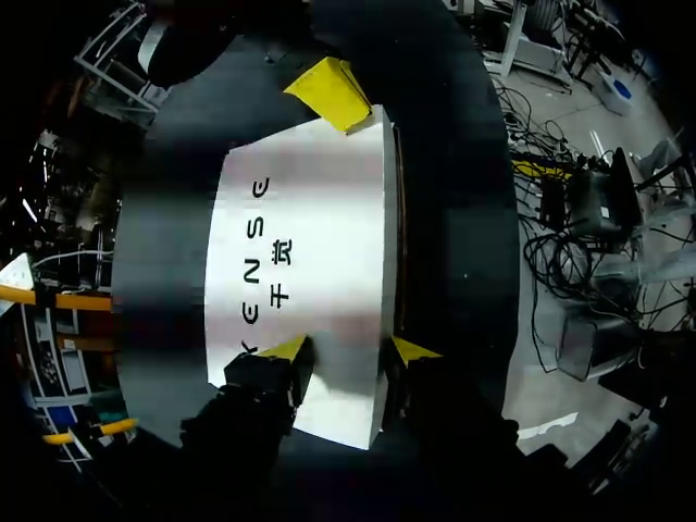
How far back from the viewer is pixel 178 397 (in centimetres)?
20.2

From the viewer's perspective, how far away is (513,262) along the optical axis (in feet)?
0.45

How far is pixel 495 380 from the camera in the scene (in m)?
0.13

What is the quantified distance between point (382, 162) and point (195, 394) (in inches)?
12.15

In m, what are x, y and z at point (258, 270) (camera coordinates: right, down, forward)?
(-0.053, 0.009, 0.126)

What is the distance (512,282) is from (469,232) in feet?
0.17

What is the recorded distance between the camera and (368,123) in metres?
0.11

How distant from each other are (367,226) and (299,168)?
0.06 m

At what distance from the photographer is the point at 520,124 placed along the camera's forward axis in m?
0.81

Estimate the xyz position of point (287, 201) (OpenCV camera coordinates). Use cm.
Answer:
(-3.5, -3.0, 12.4)

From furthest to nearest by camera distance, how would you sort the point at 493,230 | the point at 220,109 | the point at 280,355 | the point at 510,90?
the point at 510,90
the point at 220,109
the point at 493,230
the point at 280,355

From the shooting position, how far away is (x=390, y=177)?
11.1cm

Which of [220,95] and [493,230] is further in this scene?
[220,95]

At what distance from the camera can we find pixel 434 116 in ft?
0.54

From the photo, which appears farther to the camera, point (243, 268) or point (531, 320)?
point (531, 320)

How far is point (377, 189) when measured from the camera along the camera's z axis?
103 mm

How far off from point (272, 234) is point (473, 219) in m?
0.14

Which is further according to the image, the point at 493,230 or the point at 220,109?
the point at 220,109

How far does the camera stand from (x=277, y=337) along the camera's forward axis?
116 mm

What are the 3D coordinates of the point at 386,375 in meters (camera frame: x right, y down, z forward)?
(0.019, 0.061, 0.104)

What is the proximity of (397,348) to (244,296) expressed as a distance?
93 mm

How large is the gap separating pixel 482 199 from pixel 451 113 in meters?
0.09

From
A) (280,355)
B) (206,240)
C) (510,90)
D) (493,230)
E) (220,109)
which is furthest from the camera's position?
(510,90)
